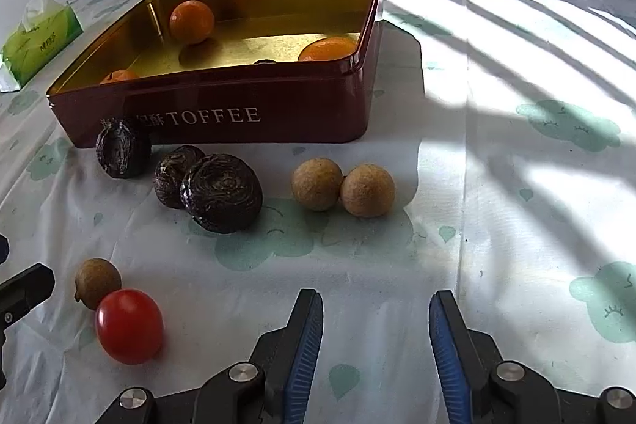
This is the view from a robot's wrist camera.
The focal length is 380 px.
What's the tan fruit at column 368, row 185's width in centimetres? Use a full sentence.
For the tan fruit at column 368, row 185, the width is 2.3 centimetres.
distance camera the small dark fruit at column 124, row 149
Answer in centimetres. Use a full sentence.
The distance between the lens and the small dark fruit at column 124, row 149 is 18.0 centimetres.
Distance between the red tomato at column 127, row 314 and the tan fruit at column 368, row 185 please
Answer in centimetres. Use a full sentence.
The distance separating the red tomato at column 127, row 314 and the tan fruit at column 368, row 185 is roughly 11.3 centimetres.
